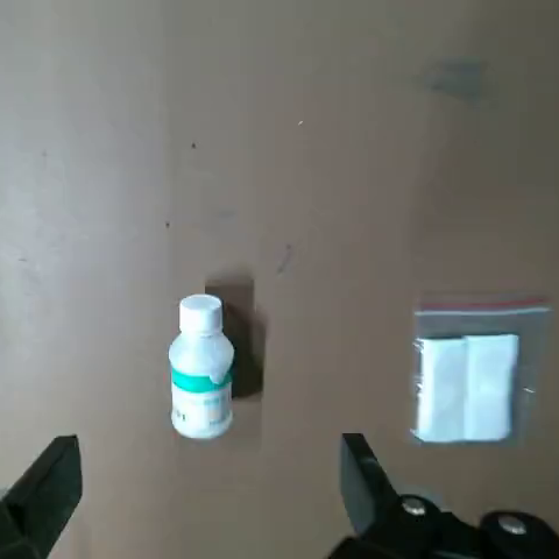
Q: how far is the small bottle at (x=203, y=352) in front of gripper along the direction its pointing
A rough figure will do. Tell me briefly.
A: Something like 15 cm.
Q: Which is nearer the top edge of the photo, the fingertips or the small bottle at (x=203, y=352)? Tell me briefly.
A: The small bottle at (x=203, y=352) is closer to the top edge than the fingertips.
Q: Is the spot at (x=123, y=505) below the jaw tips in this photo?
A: Yes.
